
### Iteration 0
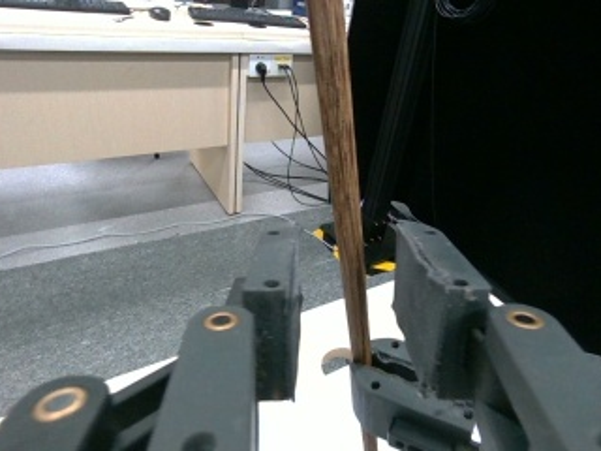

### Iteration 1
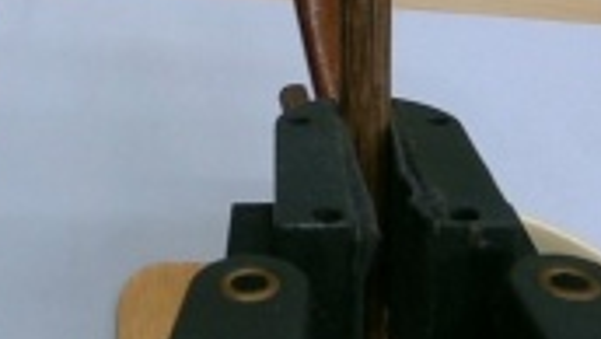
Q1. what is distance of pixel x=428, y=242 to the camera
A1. 8 centimetres

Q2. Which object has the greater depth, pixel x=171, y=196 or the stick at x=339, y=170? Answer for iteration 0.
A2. pixel x=171, y=196

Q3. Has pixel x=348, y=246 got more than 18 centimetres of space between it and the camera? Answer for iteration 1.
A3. nope

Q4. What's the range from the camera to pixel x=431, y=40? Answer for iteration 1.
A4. 31 centimetres

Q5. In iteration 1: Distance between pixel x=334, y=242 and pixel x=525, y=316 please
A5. 2 centimetres

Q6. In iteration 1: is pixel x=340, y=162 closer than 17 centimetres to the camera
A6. yep

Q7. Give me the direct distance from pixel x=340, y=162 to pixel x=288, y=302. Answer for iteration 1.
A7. 3 centimetres

